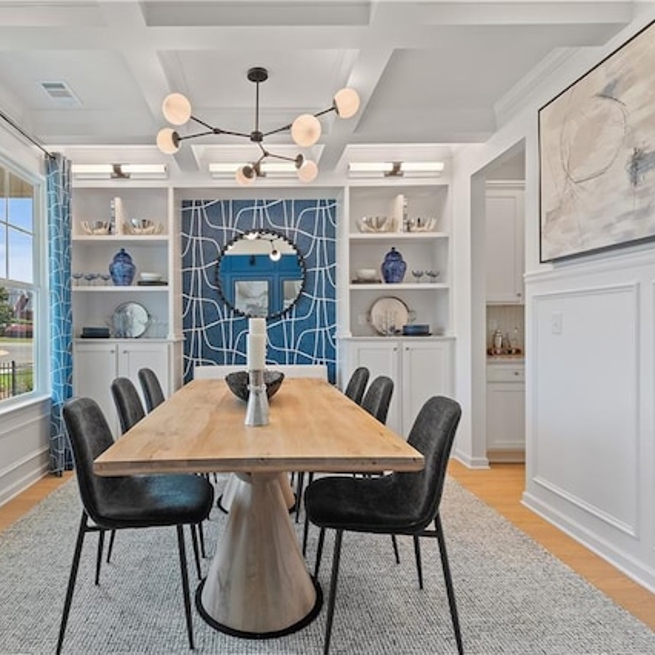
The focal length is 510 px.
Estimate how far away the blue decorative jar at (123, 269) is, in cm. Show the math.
Edge pixels: (122, 248), (122, 286)
Real size ≈ 35.4 cm
Size in pixels = 286 − 248 = 38 px
Distance from the camera = focal length × real size / size in pixels = 510 × 35.4 / 38 = 475.1 cm
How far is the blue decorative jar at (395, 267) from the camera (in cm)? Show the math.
Edge pixels: (393, 247), (393, 283)
Real size ≈ 34.2 cm
Size in pixels = 283 − 247 = 36 px
Distance from the camera = focal length × real size / size in pixels = 510 × 34.2 / 36 = 484.5 cm
